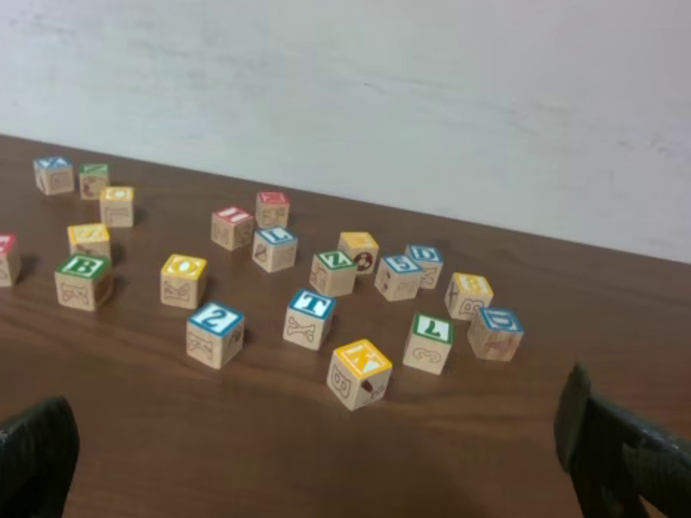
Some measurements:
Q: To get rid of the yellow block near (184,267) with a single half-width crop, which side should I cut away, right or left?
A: Left.
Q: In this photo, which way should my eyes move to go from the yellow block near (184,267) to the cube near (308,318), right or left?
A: Right.
